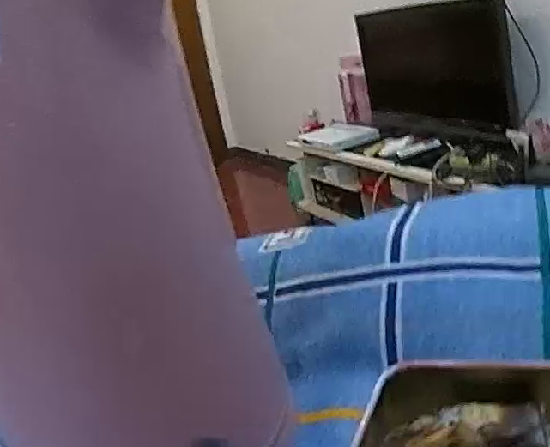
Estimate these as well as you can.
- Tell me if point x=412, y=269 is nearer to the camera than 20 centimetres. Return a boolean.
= false
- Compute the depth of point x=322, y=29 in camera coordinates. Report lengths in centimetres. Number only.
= 262.3
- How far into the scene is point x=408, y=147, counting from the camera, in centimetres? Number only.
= 184.2
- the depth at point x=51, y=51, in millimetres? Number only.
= 137
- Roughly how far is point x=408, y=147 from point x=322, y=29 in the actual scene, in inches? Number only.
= 43.5
